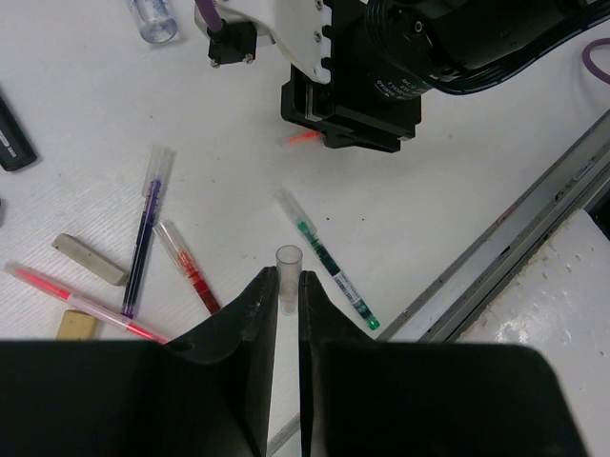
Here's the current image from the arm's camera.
### how far between the spot at pixel (89, 332) and the spot at pixel (333, 233)
Use meters.
approx. 0.205 meters

### What's the distance between the spot at pixel (50, 238) and the spot at pixel (250, 130)? Use meters.
approx. 0.180 meters

### So how far away from us is the spot at pixel (591, 224) in this picture? Use meters.
approx. 0.386 meters

### Camera-to-spot at pixel (539, 105) range? Use meters.
approx. 0.397 meters

### What's the straight distance from the spot at pixel (539, 105) over to the spot at pixel (273, 138)? Use meters.
approx. 0.295 meters

### Quick one: depth of the spot at pixel (50, 238)? Use meters.
approx. 0.282 meters

### how far away is the spot at pixel (273, 138) from the camera in this shot
Use meters.
approx. 0.330 meters

### i need the depth for the spot at pixel (250, 130)
Use meters.
approx. 0.327 meters

